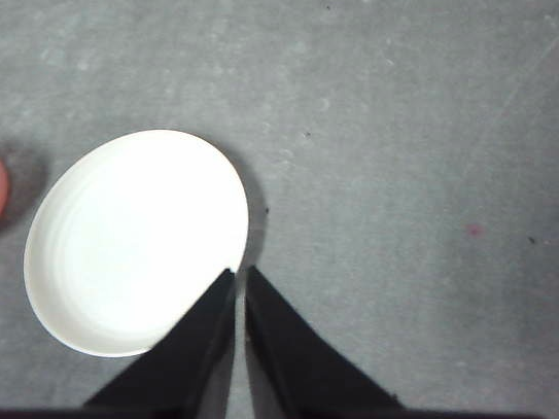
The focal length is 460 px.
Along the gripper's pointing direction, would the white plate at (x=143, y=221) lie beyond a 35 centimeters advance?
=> No
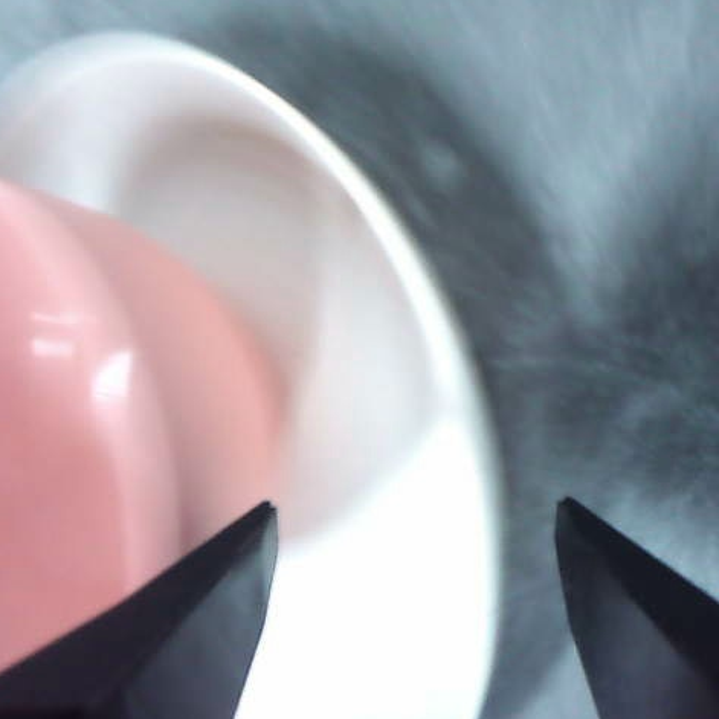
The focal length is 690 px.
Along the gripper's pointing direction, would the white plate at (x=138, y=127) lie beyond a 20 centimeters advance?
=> No
